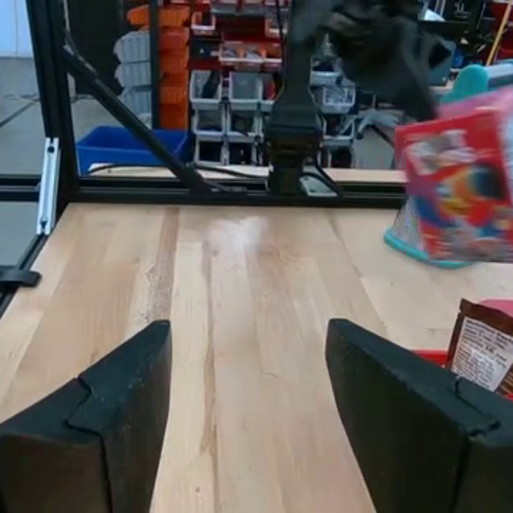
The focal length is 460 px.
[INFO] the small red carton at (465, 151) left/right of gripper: right
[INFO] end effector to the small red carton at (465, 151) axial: 22.9 centimetres
